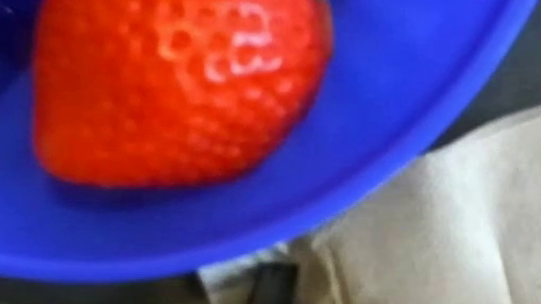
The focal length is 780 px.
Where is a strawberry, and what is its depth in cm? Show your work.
Position in the image: (181, 52)
Endpoints: (35, 43), (331, 43)
Apparent size = 331 - 35 = 296 px
Real size ≈ 4.2 cm
Distance from the camera = focal length × real size / apparent size = 780 × 4.2 / 296 = 11.1 cm
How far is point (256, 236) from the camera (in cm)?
11.3
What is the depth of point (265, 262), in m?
0.155
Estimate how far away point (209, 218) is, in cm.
11.9
